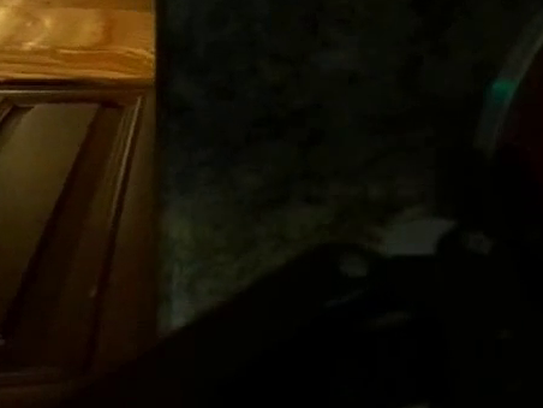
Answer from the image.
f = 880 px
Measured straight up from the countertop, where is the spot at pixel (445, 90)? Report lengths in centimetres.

0.0 cm

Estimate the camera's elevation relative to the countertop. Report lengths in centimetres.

29.7 cm

